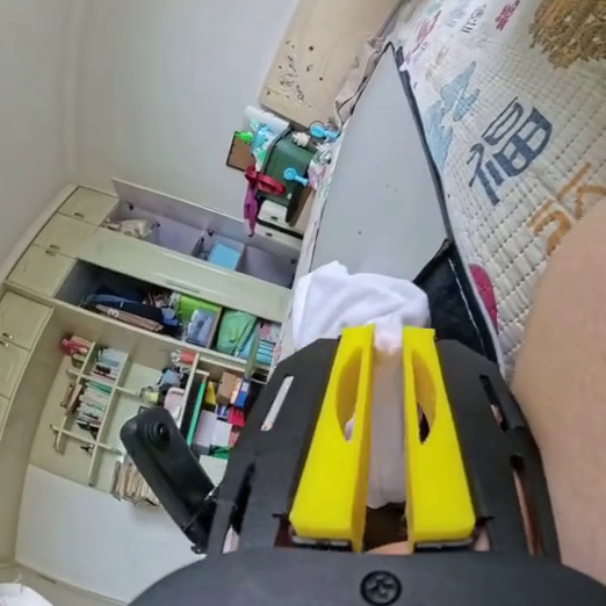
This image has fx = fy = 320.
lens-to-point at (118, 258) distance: 3.8 m
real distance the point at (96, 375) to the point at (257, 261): 2.6 m
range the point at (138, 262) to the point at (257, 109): 2.3 m
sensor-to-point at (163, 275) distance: 3.9 m
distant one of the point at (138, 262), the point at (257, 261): The point at (257, 261)
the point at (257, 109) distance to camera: 3.0 m
